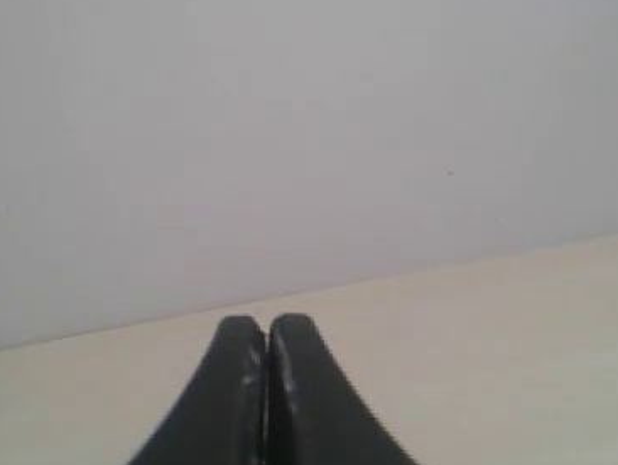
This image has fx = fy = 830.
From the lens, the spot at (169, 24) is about 25.4 inches away.
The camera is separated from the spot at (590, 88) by 26.9 inches.
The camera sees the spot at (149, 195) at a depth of 27.5 inches.
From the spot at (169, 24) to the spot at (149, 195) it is 5.8 inches.
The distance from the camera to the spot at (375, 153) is 27.3 inches.
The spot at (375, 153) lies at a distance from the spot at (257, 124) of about 4.0 inches.
